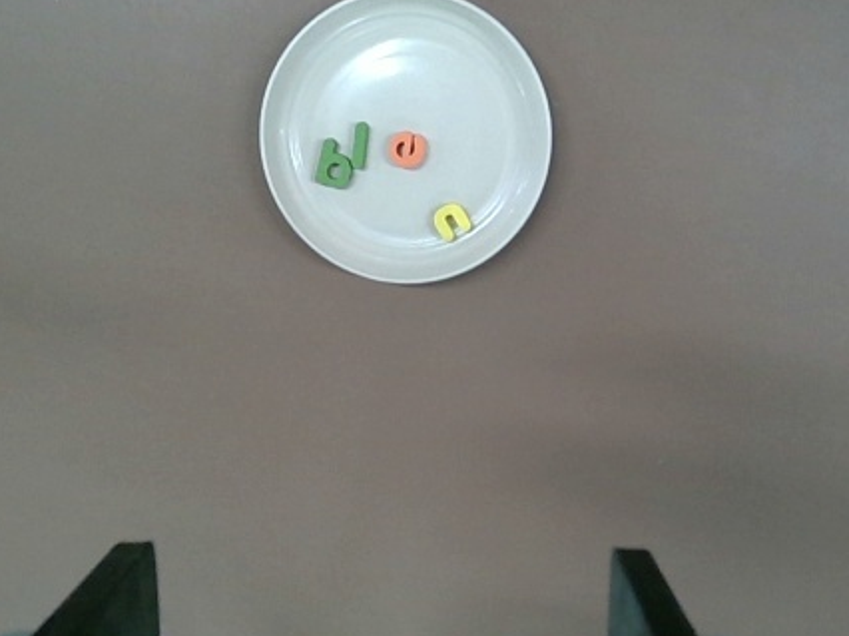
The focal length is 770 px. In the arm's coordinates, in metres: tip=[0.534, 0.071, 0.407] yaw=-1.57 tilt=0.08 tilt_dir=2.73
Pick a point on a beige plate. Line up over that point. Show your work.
Beige plate: at (397, 54)
Where the gripper would land: (439, 261)
Gap right in the image ~ -0.028 m
Gap up in the image ~ 0.143 m
Image right, in the arm's axes = (cos(yaw), sin(yaw)) = (cos(-1.57), sin(-1.57)) = (0.001, -1.000)
Image up, in the arm's axes = (-sin(yaw), cos(yaw)) = (1.000, 0.001)
Move = gap right * image right + gap up * image up = -0.028 * (0.001, -1.000) + 0.143 * (1.000, 0.001) = (0.143, 0.028) m
New position = tip + move = (0.534, 0.071) + (0.143, 0.028) = (0.677, 0.099) m
Length of the move = sqrt(0.143**2 + 0.028**2) = 0.146 m
Lined up already (within 0.02 m)? 0.146 >= 0.02, so no
